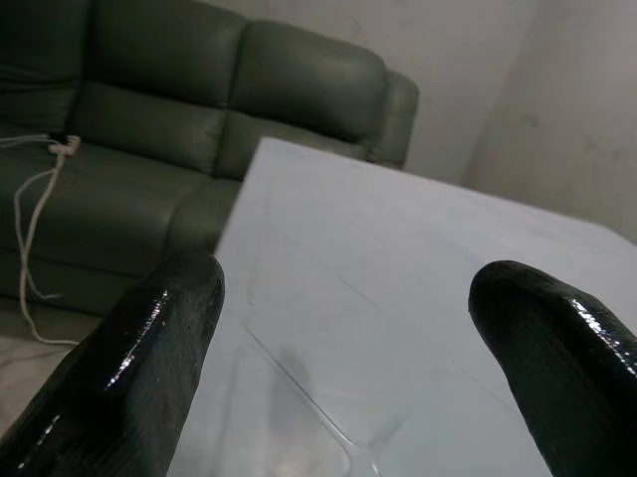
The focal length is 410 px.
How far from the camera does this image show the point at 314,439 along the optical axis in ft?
0.612

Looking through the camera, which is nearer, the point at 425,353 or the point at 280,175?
the point at 425,353

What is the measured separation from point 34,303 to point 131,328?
115.3 centimetres

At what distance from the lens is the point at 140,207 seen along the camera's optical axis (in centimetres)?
89.5

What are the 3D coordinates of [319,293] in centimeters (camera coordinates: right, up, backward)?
(-0.2, -4.2, -30.4)

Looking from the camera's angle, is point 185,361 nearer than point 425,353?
Yes

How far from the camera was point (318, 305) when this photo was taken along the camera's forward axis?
0.288 metres

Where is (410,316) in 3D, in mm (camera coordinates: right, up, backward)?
(68, -61, -310)

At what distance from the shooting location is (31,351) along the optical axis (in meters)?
0.937

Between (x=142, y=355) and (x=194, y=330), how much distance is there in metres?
0.019

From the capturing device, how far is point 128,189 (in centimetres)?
94.4

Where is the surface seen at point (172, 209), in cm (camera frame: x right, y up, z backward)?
(-34.3, 6.6, -91.9)

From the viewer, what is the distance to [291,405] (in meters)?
0.200

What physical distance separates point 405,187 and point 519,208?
232 mm

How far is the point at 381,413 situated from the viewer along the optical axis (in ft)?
0.695

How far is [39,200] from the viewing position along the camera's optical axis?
2.793ft

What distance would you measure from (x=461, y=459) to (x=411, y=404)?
0.117ft

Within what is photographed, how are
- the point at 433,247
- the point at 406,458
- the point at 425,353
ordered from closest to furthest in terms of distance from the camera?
the point at 406,458 → the point at 425,353 → the point at 433,247

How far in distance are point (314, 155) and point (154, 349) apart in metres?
0.651

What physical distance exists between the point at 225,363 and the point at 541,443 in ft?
0.553

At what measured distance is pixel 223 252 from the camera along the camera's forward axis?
320 mm

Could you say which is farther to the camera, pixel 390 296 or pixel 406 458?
pixel 390 296

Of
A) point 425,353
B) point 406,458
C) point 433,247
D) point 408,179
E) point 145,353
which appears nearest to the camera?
point 145,353
